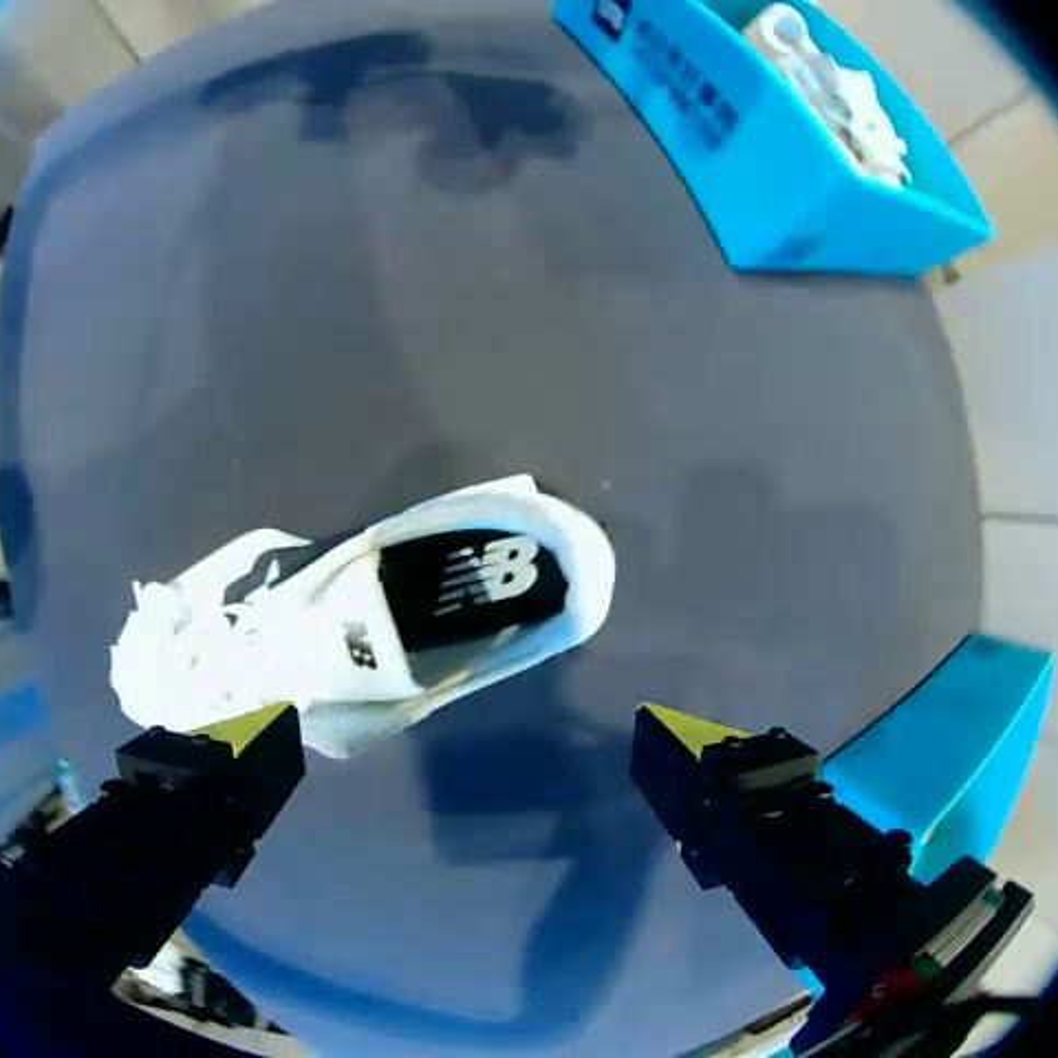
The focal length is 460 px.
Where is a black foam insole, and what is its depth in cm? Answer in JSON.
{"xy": [466, 585], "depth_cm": 22.7}
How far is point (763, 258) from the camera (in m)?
0.232
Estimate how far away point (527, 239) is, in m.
0.253
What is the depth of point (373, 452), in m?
0.260
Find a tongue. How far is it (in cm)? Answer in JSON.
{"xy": [362, 666], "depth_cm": 16.7}
